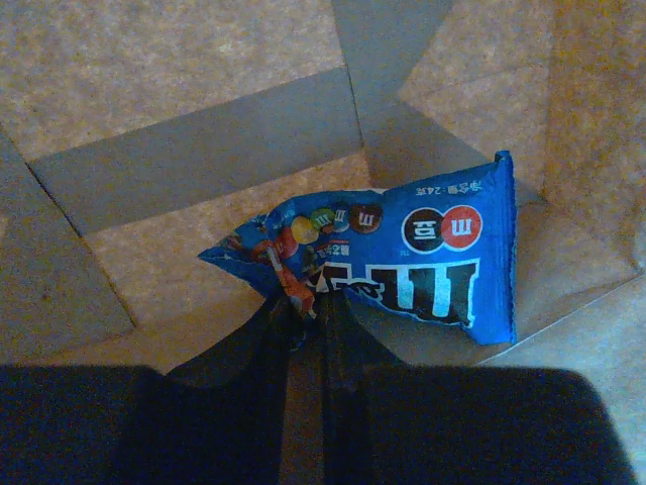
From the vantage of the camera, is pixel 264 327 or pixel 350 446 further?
pixel 264 327

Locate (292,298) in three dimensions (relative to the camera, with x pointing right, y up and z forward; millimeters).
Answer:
(-11, -17, 130)

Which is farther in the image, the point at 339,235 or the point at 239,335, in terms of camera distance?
the point at 339,235

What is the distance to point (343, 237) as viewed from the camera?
4.90 inches

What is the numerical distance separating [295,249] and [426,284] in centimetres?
4.3

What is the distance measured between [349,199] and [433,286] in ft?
0.122

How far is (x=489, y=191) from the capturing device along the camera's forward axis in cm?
11.0

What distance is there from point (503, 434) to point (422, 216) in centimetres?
9.0

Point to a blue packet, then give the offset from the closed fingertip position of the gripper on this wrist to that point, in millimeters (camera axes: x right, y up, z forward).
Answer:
(414, 258), offset (34, 15, -30)

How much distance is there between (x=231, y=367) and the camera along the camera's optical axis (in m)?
0.076

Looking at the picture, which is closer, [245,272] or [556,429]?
[556,429]

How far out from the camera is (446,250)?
117 millimetres

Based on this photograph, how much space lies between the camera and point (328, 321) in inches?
4.34

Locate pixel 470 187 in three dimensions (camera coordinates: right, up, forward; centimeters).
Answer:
(4.1, 1.7, 11.1)

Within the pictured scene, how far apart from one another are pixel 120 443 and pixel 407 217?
99mm

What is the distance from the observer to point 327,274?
13.0 centimetres

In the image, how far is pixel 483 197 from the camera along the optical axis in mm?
111

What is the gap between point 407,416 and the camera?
0.031 metres
